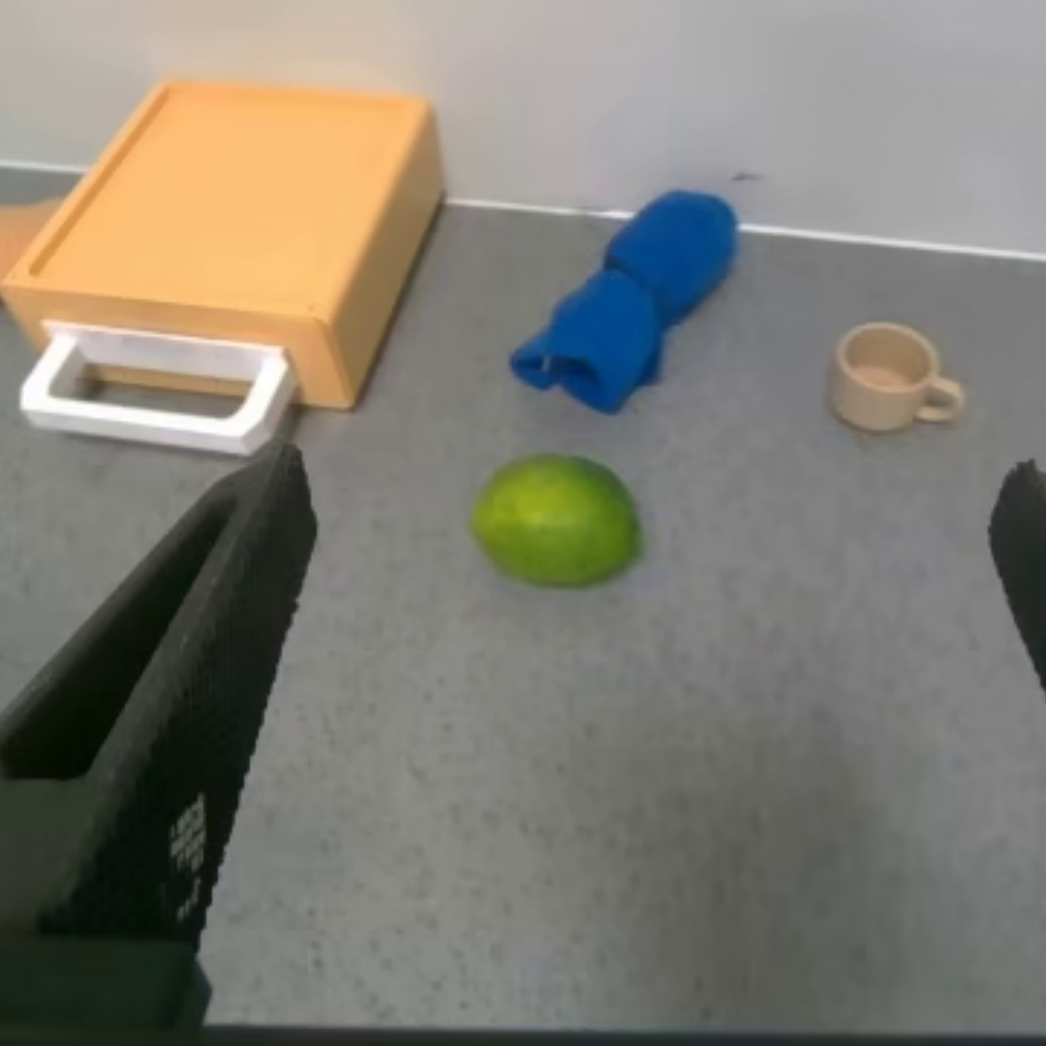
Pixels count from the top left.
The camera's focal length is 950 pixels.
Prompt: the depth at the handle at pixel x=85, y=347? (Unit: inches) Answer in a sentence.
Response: It's roughly 21.6 in from the lens.

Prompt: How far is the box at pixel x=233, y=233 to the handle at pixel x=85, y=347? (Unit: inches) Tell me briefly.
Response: About 4.3 in.

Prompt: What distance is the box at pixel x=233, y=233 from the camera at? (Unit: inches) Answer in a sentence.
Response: It's roughly 21.7 in from the lens.

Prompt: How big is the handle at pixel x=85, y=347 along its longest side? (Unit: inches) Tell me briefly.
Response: Roughly 6.0 in.

